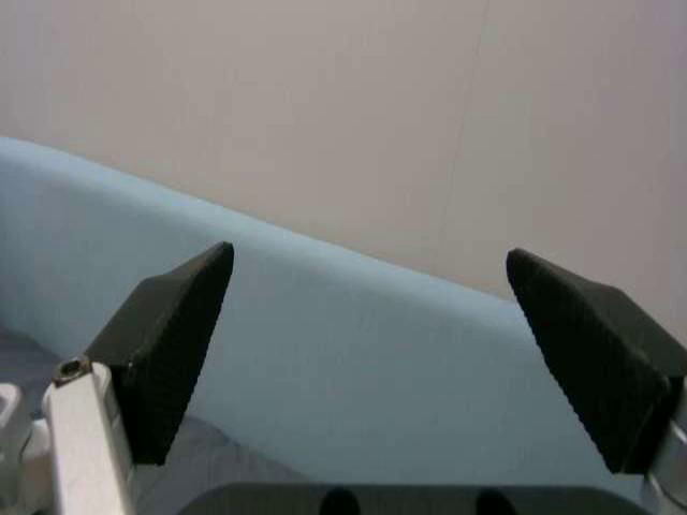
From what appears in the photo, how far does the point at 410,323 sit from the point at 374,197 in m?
0.256

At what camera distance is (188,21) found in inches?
35.24

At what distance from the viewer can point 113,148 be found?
98.5 cm

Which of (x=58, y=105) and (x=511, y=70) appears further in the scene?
(x=58, y=105)

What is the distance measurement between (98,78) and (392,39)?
0.819 metres

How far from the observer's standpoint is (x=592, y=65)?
724 millimetres

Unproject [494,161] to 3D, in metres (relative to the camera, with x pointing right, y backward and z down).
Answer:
(0.349, -0.784, -0.167)

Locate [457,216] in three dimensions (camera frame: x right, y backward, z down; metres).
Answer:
(0.276, -0.813, -0.076)

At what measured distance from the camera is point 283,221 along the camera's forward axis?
90.2 centimetres

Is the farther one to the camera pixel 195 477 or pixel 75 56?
pixel 75 56

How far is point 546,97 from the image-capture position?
0.748 metres

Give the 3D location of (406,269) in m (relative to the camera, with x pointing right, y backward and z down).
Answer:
(0.144, -0.759, 0.017)

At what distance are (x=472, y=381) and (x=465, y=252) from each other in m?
0.232

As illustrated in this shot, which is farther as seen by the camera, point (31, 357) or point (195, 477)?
point (31, 357)

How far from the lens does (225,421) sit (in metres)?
0.822

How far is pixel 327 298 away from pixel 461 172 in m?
0.377

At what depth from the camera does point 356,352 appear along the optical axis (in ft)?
2.445

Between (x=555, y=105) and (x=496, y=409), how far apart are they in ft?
1.651

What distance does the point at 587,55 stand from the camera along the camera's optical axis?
724 mm

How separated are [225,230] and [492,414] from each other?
64.4cm

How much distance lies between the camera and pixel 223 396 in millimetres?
820
